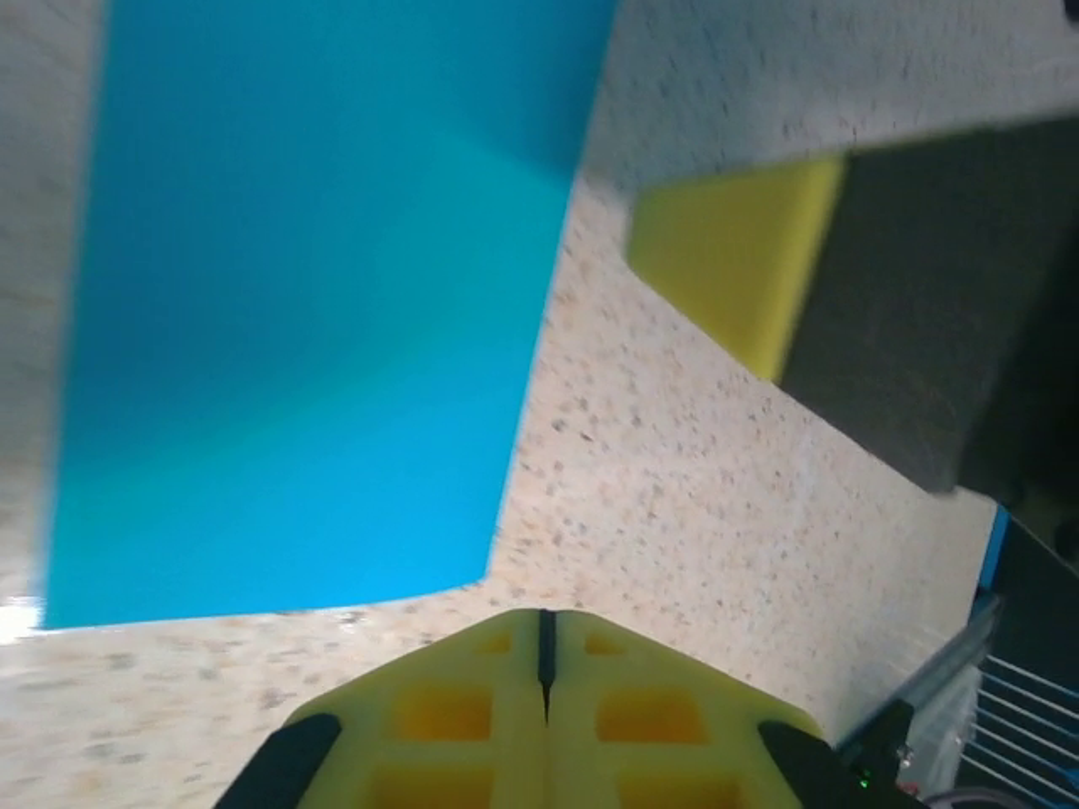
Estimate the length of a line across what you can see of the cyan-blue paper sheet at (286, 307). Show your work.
True size ~ 9.5 cm
Edge pixels: (77, 284), (534, 336)
Size in pixels = sqrt((534 - 77)**2 + (336 - 284)**2) = 460 px
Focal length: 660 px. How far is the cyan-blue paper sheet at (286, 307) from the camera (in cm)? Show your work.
Distance from the camera = focal length * true size / size in pixels = 660 * 9.5 / 460 = 13.6 cm
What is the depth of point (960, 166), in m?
0.088
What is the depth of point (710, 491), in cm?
23.5
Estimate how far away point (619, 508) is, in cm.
20.4
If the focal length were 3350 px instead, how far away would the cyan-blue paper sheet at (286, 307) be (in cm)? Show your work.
Distance from the camera = focal length * true size / size in pixels = 3350 * 9.5 / 460 = 69.2 cm
